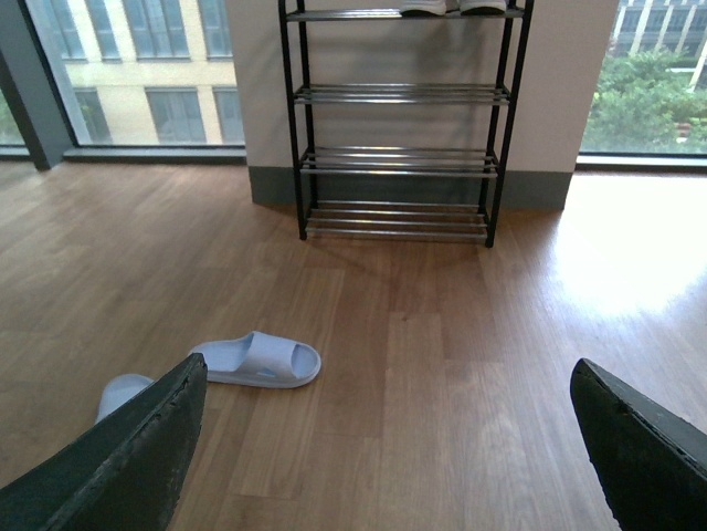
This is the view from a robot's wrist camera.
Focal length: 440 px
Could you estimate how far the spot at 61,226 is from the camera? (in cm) 126.0 centimetres from the camera.
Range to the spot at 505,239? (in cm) Roughly 119.2 centimetres from the viewpoint.
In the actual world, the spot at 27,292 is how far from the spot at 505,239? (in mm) 1179 millimetres or so.
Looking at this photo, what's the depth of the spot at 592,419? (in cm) It's 9.0 centimetres away.
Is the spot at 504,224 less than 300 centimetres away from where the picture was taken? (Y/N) Y
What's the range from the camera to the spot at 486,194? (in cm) Roughly 128.2 centimetres.
